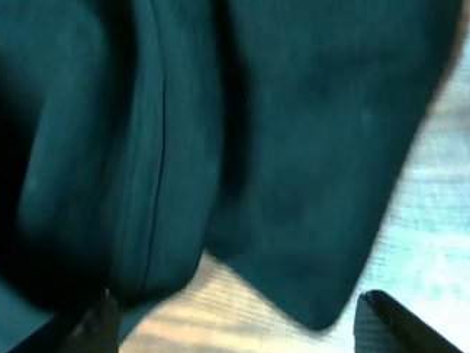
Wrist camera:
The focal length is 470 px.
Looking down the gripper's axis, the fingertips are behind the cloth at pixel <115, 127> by 0.04 m.
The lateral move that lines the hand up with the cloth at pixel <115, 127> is 0.03 m to the left.
